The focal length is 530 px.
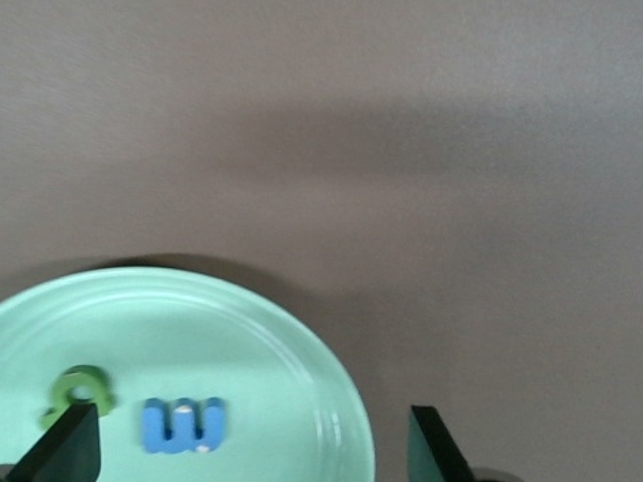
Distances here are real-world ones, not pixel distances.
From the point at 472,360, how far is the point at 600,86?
0.14m

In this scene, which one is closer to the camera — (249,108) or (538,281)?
(249,108)

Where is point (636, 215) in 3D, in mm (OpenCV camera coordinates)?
(151, -12, 262)

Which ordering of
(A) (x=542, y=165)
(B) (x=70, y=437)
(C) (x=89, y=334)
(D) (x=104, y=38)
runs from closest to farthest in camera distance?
(B) (x=70, y=437)
(D) (x=104, y=38)
(C) (x=89, y=334)
(A) (x=542, y=165)

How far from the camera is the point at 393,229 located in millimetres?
242

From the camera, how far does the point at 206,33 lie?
0.21 metres

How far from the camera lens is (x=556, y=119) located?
243mm

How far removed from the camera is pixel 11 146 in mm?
205

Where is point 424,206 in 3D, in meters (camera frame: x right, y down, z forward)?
(0.046, -0.016, 0.242)

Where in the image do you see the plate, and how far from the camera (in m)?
(316, 372), 0.235 m

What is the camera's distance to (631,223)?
0.26m

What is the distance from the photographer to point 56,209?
214 millimetres

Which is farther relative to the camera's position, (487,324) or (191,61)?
(487,324)

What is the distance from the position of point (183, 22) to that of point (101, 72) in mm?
39

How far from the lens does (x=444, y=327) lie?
0.26 m

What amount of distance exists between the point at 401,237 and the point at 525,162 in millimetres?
66

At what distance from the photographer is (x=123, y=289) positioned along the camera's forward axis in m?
0.22

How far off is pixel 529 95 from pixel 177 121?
0.15 m
